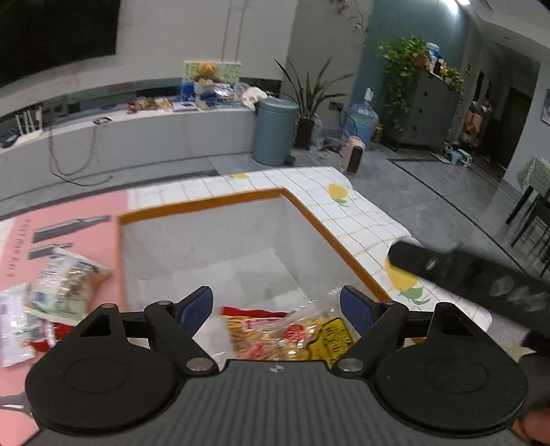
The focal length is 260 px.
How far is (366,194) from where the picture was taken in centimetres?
146.2

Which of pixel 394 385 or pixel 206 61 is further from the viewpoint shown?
pixel 206 61

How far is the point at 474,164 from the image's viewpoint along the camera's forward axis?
3064 millimetres

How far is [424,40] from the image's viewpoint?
1.866 metres

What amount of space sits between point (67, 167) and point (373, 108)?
2515 mm

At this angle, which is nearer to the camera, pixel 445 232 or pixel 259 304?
pixel 259 304

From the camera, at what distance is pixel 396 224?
52.4 centimetres

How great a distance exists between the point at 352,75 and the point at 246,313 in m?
2.130

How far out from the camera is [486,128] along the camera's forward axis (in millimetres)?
3230

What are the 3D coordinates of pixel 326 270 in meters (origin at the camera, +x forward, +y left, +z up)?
(0.287, -0.057, -0.046)

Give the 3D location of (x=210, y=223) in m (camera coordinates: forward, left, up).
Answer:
(0.303, 0.078, 0.007)

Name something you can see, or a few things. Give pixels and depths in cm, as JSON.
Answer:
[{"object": "red snack bag", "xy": [254, 314], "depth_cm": 25.5}, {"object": "yellow waffle-biscuit packet", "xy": [323, 337], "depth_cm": 21.4}, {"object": "loose packets", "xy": [65, 286], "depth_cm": 21.6}, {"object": "pink mat", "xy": [79, 205], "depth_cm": 39.6}, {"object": "orange-rimmed bin", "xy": [312, 242], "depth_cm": 29.7}]

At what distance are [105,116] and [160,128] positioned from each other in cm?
37.5

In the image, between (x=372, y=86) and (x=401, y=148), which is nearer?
(x=372, y=86)

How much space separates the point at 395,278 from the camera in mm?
382

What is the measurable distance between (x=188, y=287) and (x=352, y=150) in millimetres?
1456

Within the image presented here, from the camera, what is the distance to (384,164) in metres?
1.940

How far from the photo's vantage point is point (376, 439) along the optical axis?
0.125 feet
